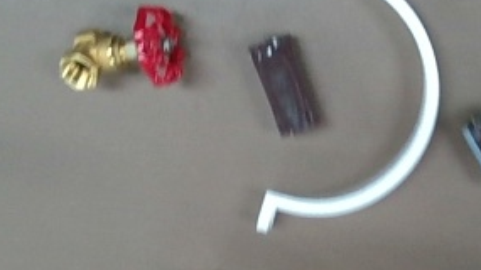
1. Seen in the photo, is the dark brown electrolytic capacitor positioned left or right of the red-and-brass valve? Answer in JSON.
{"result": "right"}
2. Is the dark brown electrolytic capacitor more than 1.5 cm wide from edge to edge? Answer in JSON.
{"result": true}
